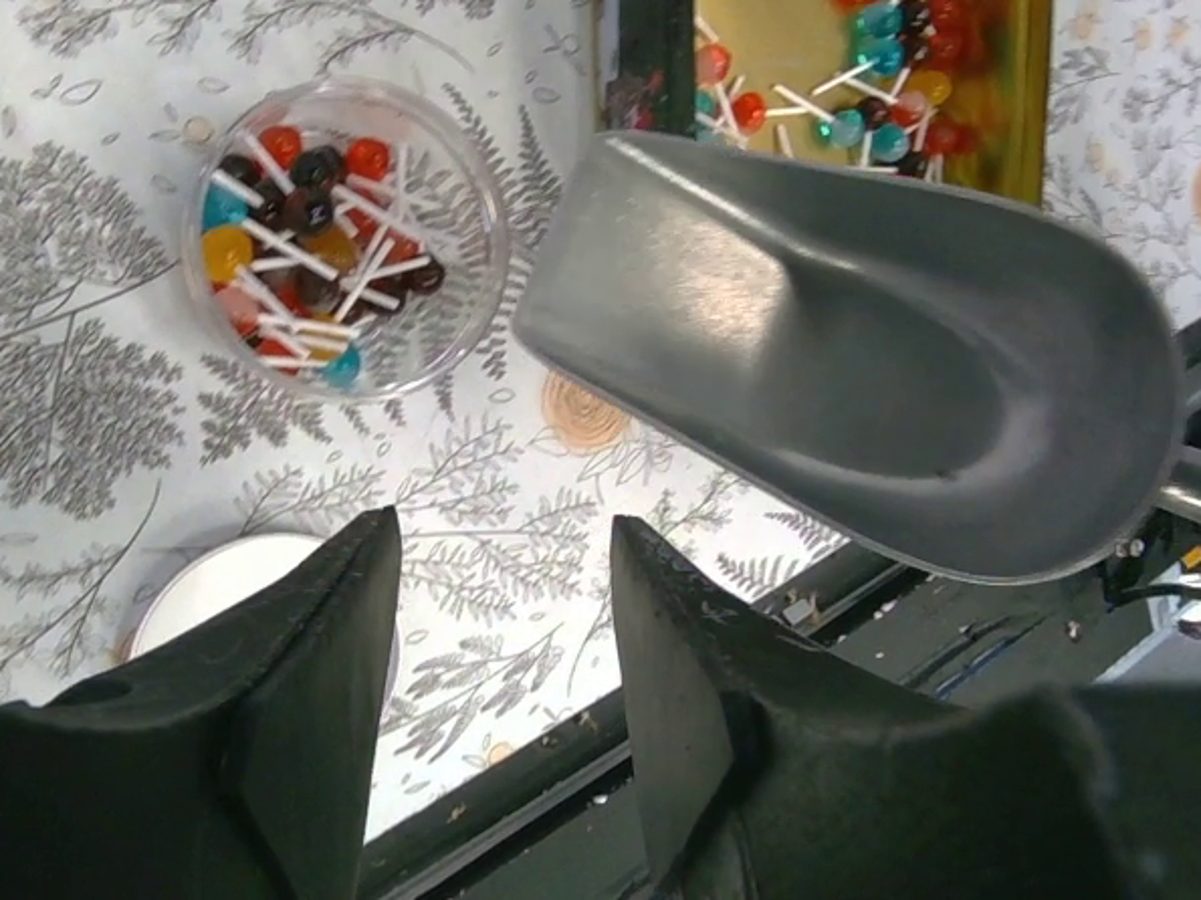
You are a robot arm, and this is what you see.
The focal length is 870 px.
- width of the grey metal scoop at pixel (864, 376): 7.7 cm.
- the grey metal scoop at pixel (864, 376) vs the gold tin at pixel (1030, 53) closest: The grey metal scoop.
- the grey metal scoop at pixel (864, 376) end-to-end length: 13.9 cm.
